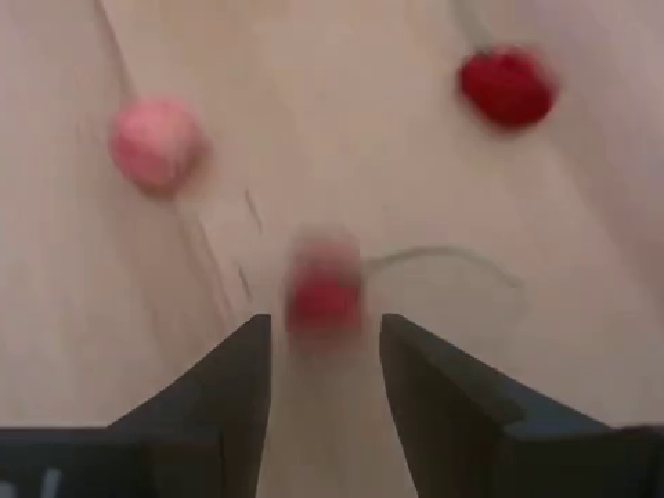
Which of point (x=213, y=356) and the pink berry at (x=155, y=141) is at the greater distance from the camera? -> pink berry at (x=155, y=141)
Point (x=240, y=473) is how far from the small red berry at (x=324, y=293)? (in millimeters) Roughly is fine. Digits only. -> 65
Assess if the small red berry at (x=324, y=293) is at a larger distance from the camera than point (x=222, y=371). Yes or no? -> Yes
Depth ordering question: point (x=339, y=316) in front of point (x=263, y=38) relative to the camera? Yes or no? -> Yes
In this picture, how far from the camera is point (x=240, y=473)? (in millimeters) Roughly is fine. Digits only. -> 67
I want to know how far point (x=222, y=78) is from the camera. (in millimeters) Roughly is fine. Digits only. -> 146
